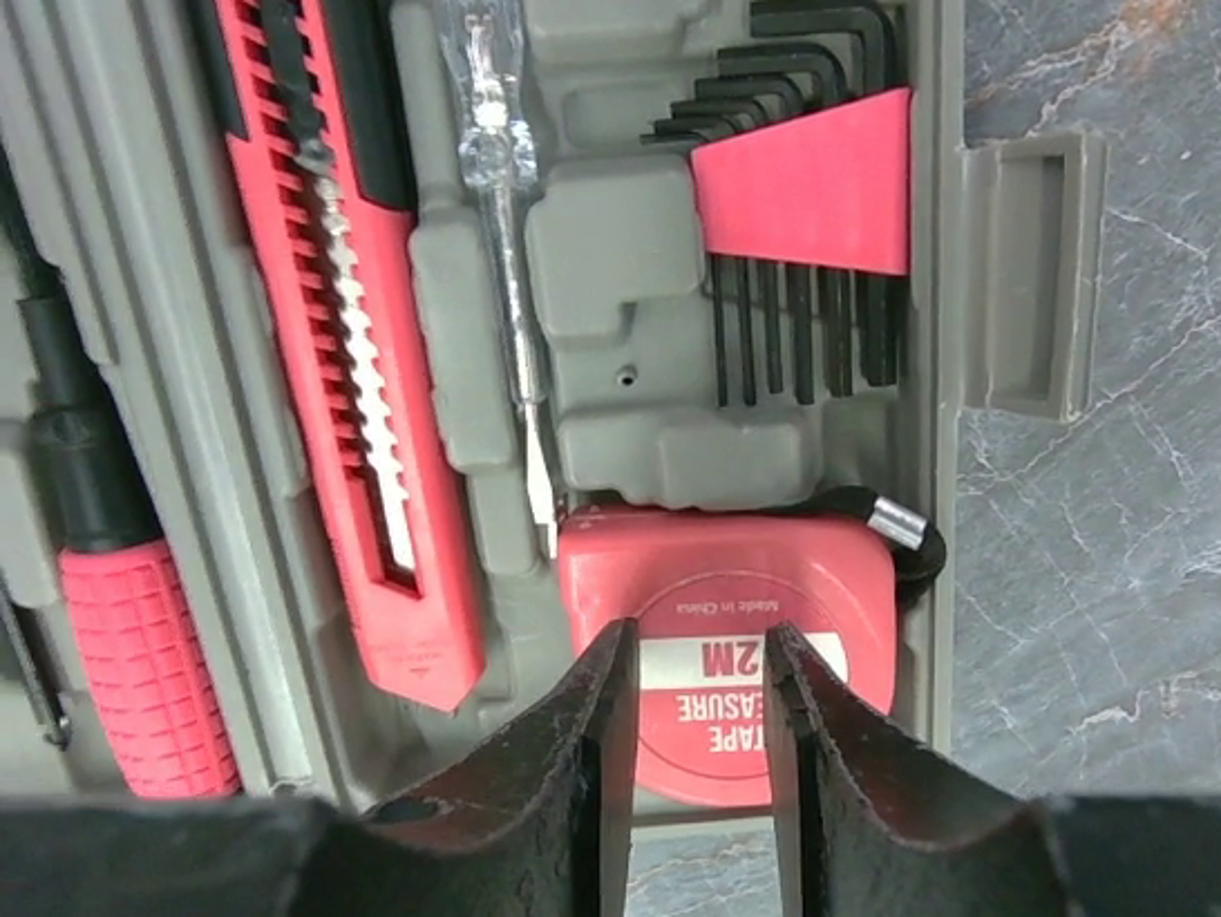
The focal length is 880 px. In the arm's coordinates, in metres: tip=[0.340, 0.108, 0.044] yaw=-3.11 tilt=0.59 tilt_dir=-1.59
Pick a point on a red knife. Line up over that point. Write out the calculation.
Red knife: pixel (358, 358)
Where the gripper would land: (698, 630)
Offset right in the picture ≈ -0.057 m
Offset up in the picture ≈ 0.047 m
Picture right, in the arm's axes = (cos(yaw), sin(yaw)) = (cos(-3.11), sin(-3.11)) = (-1.000, -0.032)
Picture up, in the arm's axes = (-sin(yaw), cos(yaw)) = (0.032, -1.000)
Move = offset right × picture right + offset up × picture up = -0.057 × (-1.000, -0.032) + 0.047 × (0.032, -1.000) = (0.059, -0.045) m
New position = tip + move = (0.340, 0.108) + (0.059, -0.045) = (0.399, 0.063) m
Distance to move = √(0.059² + (-0.045)²) = 0.074 m
Lined up before moving (within 0.02 m)? 0.074 ≥ 0.02, so no
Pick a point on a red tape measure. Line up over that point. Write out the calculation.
Red tape measure: pixel (716, 560)
Where the gripper would land: (698, 630)
Offset right in the picture ≈ 0.003 m
Offset up in the picture ≈ 0.012 m
Picture right, in the arm's axes = (cos(yaw), sin(yaw)) = (cos(-3.11), sin(-3.11)) = (-1.000, -0.032)
Picture up, in the arm's axes = (-sin(yaw), cos(yaw)) = (0.032, -1.000)
Move = offset right × picture right + offset up × picture up = 0.003 × (-1.000, -0.032) + 0.012 × (0.032, -1.000) = (-0.003, -0.012) m
New position = tip + move = (0.340, 0.108) + (-0.003, -0.012) = (0.337, 0.096) m
Distance to move = √((-0.003)² + (-0.012)²) = 0.012 m
Lined up before moving (within 0.02 m)? 0.012 < 0.02, so yes
